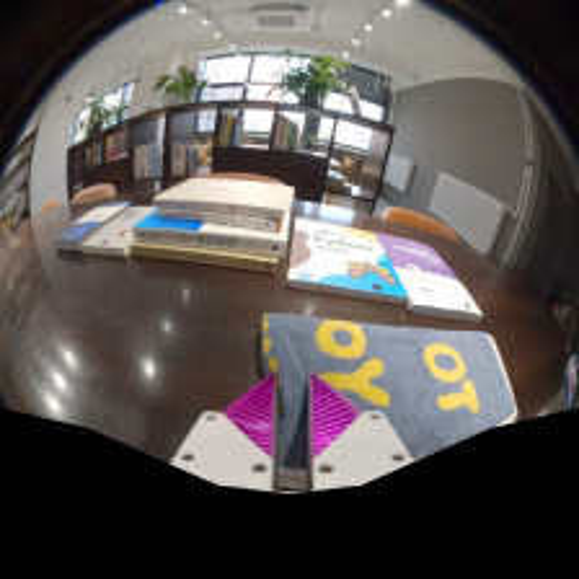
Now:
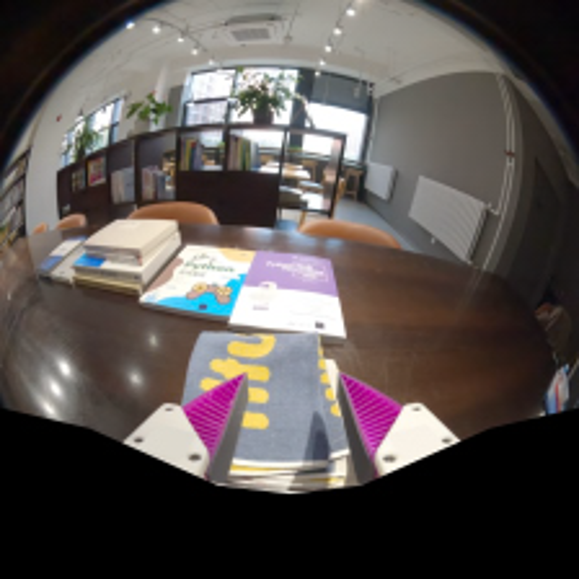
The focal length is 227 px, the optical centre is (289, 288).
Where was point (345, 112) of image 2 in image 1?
[365, 104]
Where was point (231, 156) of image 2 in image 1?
[277, 136]
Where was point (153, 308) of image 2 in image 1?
[313, 289]
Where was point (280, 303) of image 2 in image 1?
[434, 286]
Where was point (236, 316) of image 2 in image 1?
[414, 297]
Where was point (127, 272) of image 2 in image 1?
[258, 240]
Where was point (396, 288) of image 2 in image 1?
[480, 277]
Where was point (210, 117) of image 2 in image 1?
hidden
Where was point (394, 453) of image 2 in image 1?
on the gripper
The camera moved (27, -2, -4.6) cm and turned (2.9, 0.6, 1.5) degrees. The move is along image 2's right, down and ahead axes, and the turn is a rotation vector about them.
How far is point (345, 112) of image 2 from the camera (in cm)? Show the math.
Match in image 1: (365, 104)
Lens distortion: too large to triangulate
Depth by eye ≈ 425.2 cm
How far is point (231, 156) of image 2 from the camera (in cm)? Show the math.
Match in image 1: (277, 136)
Lens distortion: too large to triangulate
Depth by eye ≈ 124.7 cm
